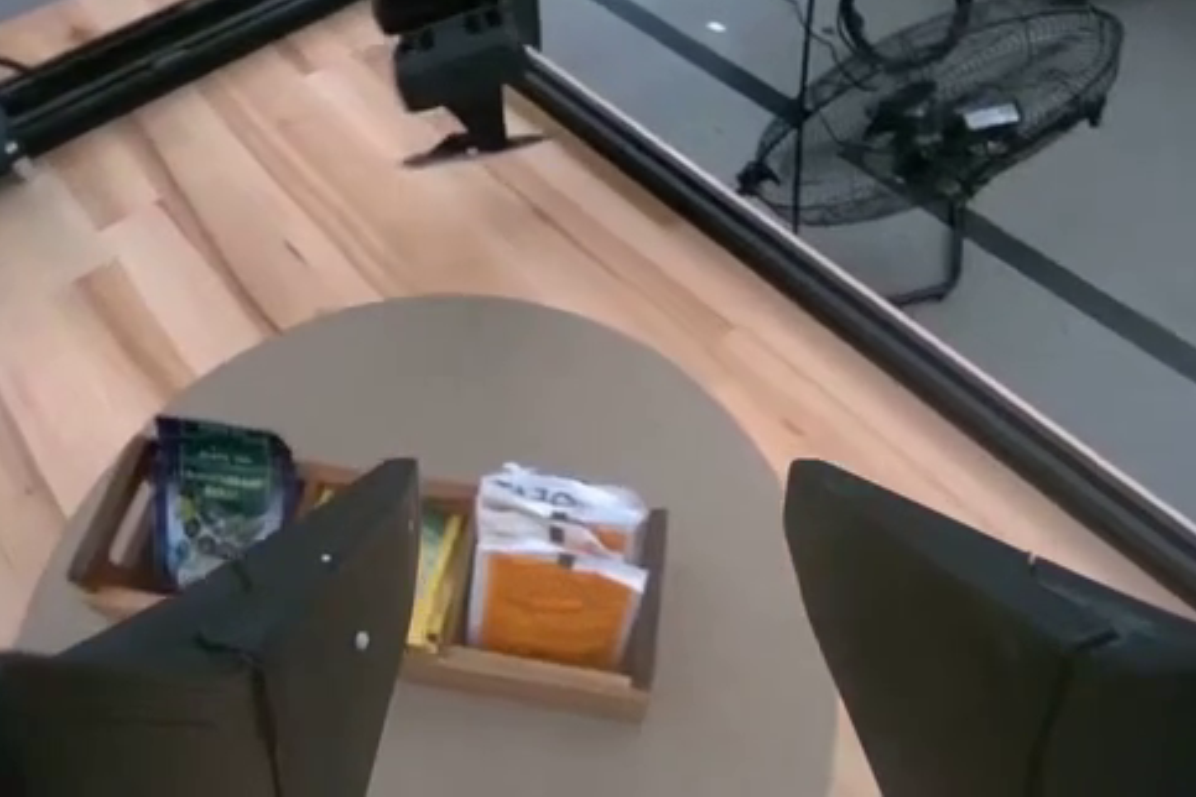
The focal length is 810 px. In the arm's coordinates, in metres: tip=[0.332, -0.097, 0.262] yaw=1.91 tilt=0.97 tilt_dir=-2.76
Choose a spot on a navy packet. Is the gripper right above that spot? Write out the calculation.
Navy packet: pixel (214, 496)
Going straight down, the gripper lands at: (601, 779)
Offset right in the image: about -0.169 m
Offset up in the image: about 0.107 m
Image right, in the arm's axes = (cos(yaw), sin(yaw)) = (cos(1.91), sin(1.91)) = (-0.333, 0.943)
Image up, in the arm's axes = (-sin(yaw), cos(yaw)) = (-0.943, -0.333)
Move = offset right * image right + offset up * image up = -0.169 * (-0.333, 0.943) + 0.107 * (-0.943, -0.333) = (-0.045, -0.195) m
New position = tip + move = (0.332, -0.097) + (-0.045, -0.195) = (0.287, -0.292) m
Distance to move = sqrt((-0.045)^2 + (-0.195)^2) = 0.200 m
Lined up (within 0.02 m)? 0.200 >= 0.02, so no
